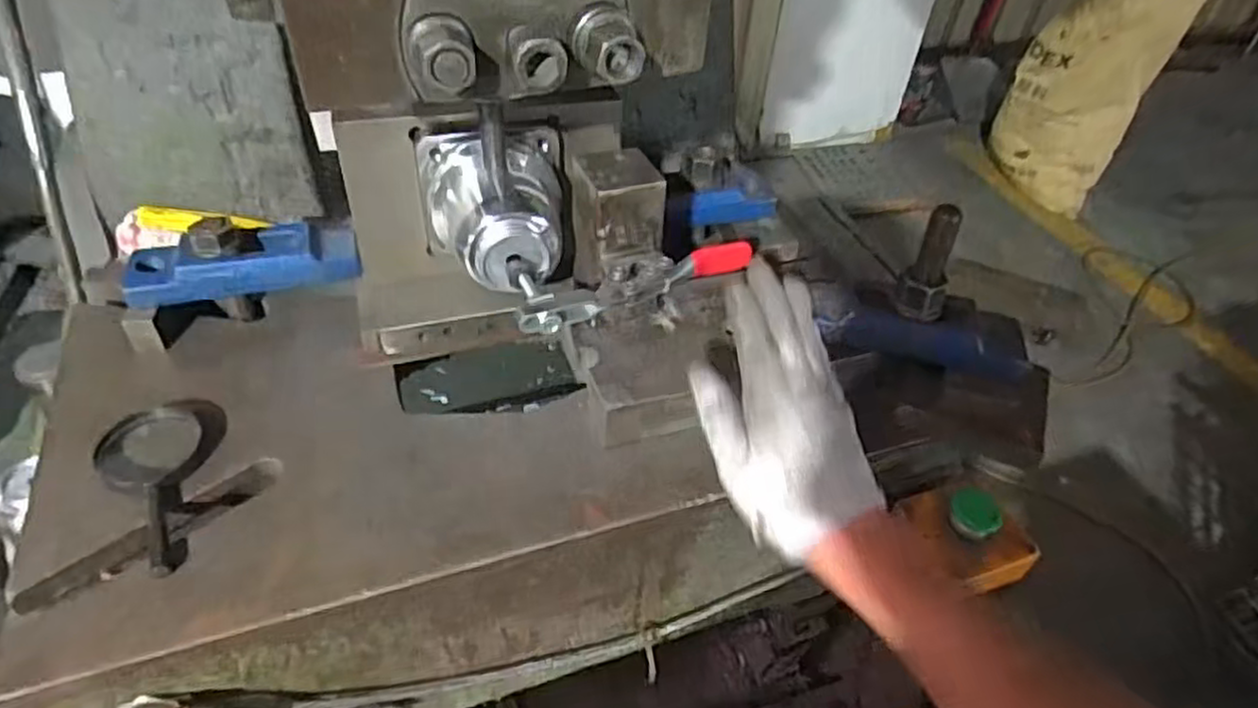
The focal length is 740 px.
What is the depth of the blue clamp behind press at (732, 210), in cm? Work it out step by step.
Edges: (690, 210), (776, 201)
Actual size ≈ 7.8 cm
Size in pixels = √((776 − 690)² + (210 − 201)²) = 86 px
Distance = focal length × actual size ÷ size in pixels = 740 × 7.8 ÷ 86 = 67.1 cm
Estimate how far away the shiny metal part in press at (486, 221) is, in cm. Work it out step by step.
Edges: (510, 136), (509, 293)
Actual size ≈ 10.7 cm
Size in pixels = √((510 − 509)² + (293 − 136)²) = 157 px
Distance = focal length × actual size ÷ size in pixels = 740 × 10.7 ÷ 157 = 50.4 cm
